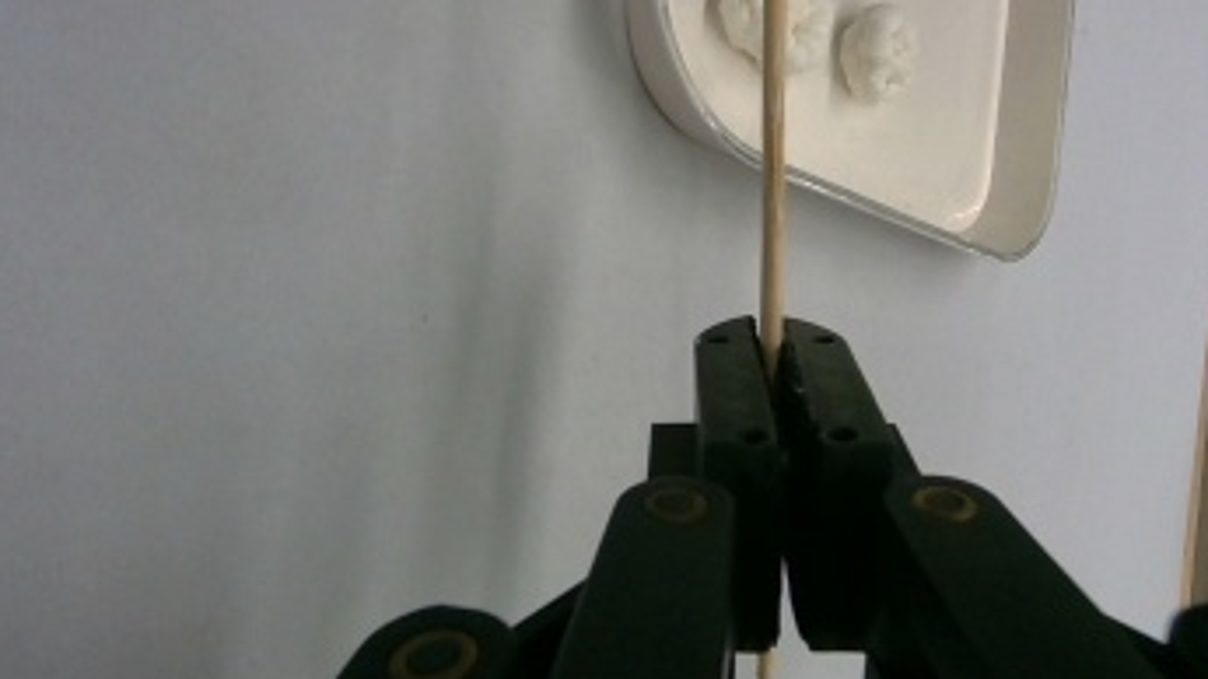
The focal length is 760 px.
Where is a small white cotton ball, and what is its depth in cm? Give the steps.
Location: (877, 43)
Edges: (878, 5), (878, 99)
Apparent span = 99 - 5 = 94 px
Real span ~ 2.1 cm
Distance from the camera = focal length * real span / apparent span = 760 * 2.1 / 94 = 17.0 cm
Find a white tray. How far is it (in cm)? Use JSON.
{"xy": [940, 155], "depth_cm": 21.0}
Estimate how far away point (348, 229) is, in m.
0.11
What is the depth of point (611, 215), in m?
0.14
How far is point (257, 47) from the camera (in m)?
0.10
